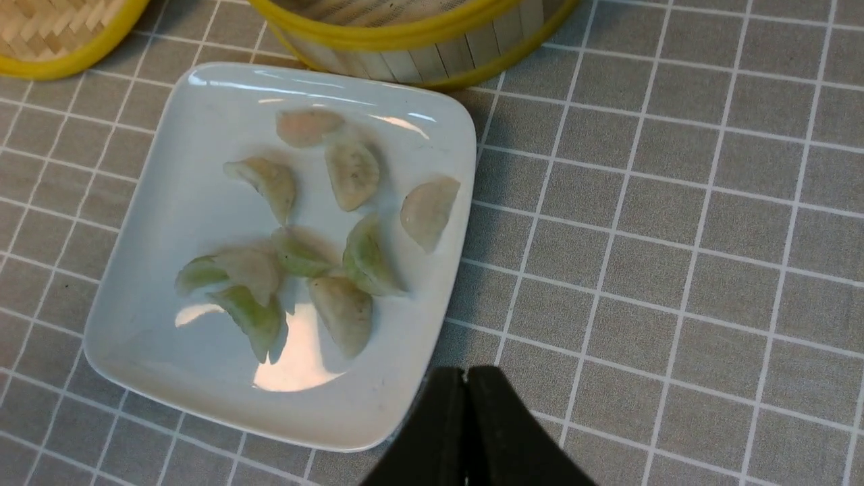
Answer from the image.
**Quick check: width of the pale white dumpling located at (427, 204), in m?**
Around 0.029 m across.

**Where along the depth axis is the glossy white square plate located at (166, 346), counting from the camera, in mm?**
The glossy white square plate located at (166, 346) sits about 403 mm away.

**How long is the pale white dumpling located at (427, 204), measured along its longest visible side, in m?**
Around 0.042 m long.

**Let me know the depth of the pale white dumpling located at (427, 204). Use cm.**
Estimated at 36.7 cm.

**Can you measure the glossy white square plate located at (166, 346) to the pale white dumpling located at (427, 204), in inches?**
Roughly 7.8 in.

